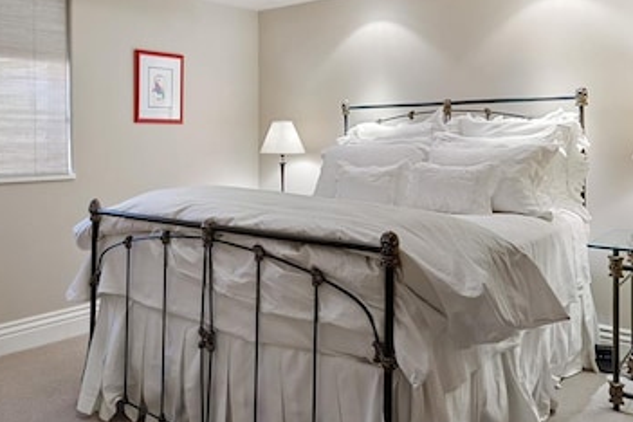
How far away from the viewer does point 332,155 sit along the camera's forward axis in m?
3.79

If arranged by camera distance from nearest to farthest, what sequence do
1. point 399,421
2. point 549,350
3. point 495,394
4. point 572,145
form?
point 399,421
point 495,394
point 549,350
point 572,145

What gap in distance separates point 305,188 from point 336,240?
10.1ft

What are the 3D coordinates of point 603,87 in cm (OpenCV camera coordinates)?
(166, -74, 368)

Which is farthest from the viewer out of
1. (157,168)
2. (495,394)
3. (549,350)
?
(157,168)

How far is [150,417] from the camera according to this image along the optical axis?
257cm

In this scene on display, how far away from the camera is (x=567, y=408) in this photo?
10.1ft

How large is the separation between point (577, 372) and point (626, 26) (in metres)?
1.96

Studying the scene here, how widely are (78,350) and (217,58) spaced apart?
8.33 ft

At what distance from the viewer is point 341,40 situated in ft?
15.4

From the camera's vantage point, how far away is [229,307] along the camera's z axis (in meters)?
2.24

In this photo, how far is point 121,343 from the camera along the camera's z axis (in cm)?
267

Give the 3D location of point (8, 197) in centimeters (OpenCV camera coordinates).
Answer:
(-190, -8, 343)

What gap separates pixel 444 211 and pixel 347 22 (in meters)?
2.11

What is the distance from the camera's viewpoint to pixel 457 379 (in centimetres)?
201

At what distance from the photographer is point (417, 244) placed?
1933mm

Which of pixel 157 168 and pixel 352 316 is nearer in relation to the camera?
pixel 352 316

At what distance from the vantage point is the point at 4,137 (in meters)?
3.40

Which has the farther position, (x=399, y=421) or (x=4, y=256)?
(x=4, y=256)

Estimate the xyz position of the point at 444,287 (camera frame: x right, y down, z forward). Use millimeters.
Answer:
(365, 217, 1838)

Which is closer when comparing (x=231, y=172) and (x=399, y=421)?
(x=399, y=421)

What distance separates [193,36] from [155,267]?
263 centimetres

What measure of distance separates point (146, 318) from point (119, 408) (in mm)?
473
